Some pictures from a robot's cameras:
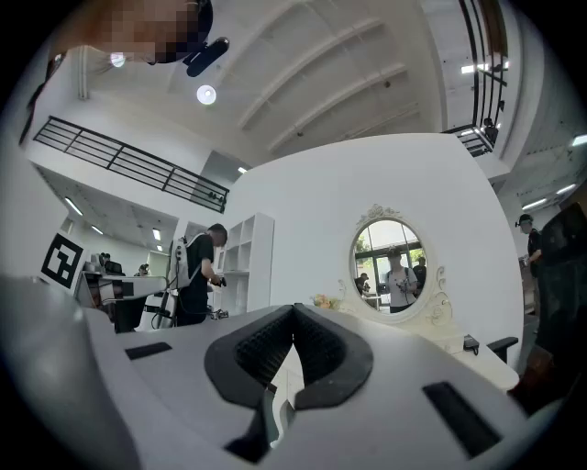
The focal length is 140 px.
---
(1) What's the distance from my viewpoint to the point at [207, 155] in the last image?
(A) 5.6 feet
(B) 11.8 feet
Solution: B
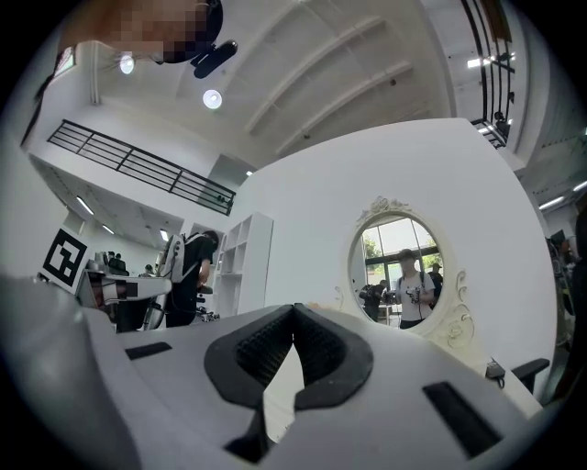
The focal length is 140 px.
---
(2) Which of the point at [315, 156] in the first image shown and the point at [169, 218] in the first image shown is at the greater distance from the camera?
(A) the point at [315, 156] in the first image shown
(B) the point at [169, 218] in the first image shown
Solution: B
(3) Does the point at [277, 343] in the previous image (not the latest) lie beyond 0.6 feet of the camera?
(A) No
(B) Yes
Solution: A
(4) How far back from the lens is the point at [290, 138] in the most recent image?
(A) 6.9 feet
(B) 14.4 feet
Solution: B
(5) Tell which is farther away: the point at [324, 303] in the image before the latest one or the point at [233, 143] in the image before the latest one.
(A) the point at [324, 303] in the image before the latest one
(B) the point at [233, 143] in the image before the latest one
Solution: B
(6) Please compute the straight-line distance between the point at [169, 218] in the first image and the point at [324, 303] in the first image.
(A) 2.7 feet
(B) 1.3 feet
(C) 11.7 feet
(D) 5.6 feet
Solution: C
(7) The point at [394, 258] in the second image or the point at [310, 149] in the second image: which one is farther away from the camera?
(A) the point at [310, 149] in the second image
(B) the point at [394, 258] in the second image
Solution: A
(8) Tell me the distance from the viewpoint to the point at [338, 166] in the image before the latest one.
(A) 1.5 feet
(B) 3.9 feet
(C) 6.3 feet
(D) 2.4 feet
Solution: B
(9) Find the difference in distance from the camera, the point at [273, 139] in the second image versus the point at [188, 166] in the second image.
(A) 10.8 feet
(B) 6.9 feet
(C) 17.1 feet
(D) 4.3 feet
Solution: D
